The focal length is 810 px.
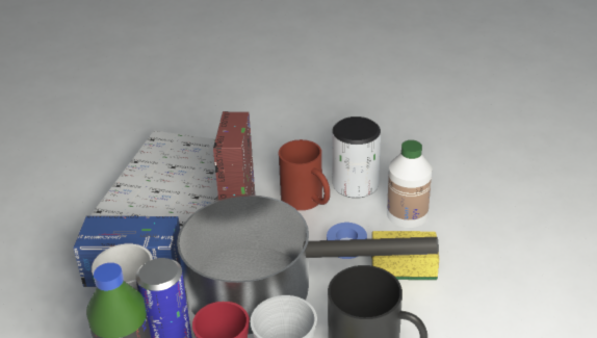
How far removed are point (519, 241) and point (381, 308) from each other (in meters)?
0.277

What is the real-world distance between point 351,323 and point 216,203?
0.288m

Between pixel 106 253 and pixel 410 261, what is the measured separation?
397 mm

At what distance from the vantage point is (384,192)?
4.175 feet

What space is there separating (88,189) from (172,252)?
0.279 m

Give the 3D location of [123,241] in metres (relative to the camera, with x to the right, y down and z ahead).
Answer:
(-0.231, 0.096, 1.089)

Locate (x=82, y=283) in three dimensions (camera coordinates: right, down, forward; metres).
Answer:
(-0.293, 0.155, 1.123)

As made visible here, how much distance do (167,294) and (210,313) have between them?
0.072 meters

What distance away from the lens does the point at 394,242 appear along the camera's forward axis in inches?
39.69

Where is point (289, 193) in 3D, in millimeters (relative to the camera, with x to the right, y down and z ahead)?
(-13, 38, 1231)

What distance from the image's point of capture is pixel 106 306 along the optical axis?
900 millimetres

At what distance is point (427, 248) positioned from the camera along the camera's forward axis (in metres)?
0.995

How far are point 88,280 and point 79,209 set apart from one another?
17.7 centimetres

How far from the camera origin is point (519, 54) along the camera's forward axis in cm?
162.0

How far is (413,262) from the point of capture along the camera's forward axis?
3.594 ft

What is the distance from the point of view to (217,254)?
3.821 feet

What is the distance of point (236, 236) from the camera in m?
1.162

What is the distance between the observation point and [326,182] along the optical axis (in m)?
1.188
